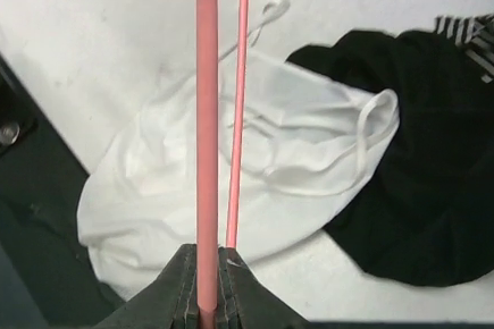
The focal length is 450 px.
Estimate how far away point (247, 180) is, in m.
0.46
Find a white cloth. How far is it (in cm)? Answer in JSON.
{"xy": [317, 136], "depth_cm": 45.9}
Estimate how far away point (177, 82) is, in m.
0.52
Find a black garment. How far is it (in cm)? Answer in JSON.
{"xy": [474, 178], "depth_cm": 34.6}
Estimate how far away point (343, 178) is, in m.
0.43
